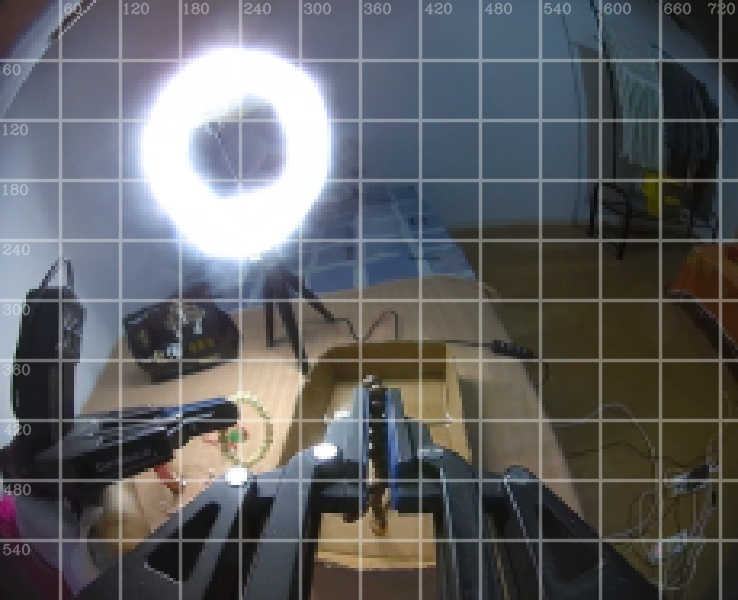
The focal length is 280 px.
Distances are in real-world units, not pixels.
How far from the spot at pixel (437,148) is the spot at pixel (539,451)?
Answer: 157.1 cm or so.
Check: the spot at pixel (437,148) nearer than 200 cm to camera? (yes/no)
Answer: yes
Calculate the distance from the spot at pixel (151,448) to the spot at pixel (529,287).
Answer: Approximately 126.0 cm.
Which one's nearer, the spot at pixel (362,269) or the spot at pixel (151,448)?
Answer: Pretty sure it's the spot at pixel (151,448).
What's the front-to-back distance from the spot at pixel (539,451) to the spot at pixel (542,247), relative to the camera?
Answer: Around 105.3 cm, I think.
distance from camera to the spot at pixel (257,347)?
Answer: Around 51.2 cm.
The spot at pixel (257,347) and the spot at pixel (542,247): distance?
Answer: That's roughly 148.4 cm.
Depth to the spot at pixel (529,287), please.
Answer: Approximately 106.7 cm.
